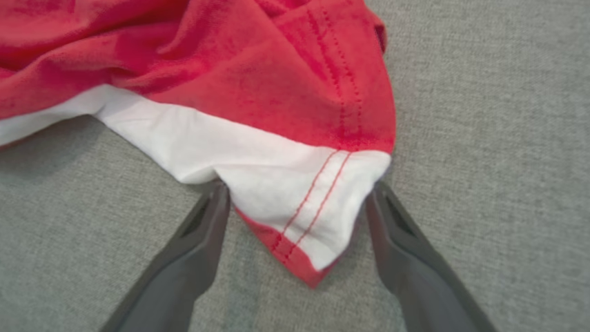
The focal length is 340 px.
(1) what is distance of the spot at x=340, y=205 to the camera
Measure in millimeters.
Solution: ~95mm
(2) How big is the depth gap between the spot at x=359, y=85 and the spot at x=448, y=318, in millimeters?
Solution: ~40mm
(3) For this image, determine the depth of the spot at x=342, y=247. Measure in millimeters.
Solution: ~95mm
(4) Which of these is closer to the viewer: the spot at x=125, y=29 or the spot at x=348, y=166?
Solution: The spot at x=348, y=166
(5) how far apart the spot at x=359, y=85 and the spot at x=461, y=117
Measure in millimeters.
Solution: ~44mm
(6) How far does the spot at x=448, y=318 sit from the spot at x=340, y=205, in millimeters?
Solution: ~39mm
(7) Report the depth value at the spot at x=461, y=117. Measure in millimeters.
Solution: ~122mm
